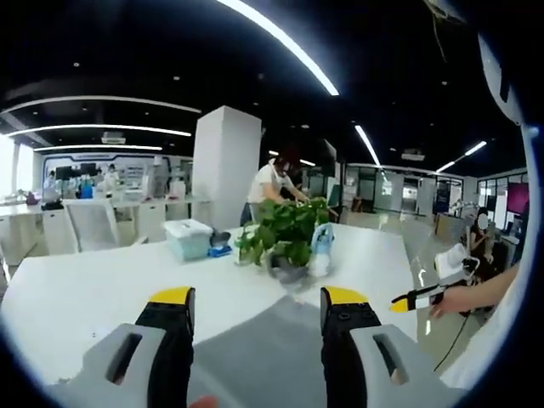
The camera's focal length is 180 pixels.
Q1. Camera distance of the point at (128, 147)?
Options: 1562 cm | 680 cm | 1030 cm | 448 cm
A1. 448 cm

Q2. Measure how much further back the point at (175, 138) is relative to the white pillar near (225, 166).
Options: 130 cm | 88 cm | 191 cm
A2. 191 cm

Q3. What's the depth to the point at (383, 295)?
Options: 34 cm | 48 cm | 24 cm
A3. 48 cm

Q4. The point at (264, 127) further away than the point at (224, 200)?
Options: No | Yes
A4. Yes

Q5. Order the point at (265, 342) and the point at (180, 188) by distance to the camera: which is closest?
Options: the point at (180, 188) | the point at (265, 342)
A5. the point at (265, 342)

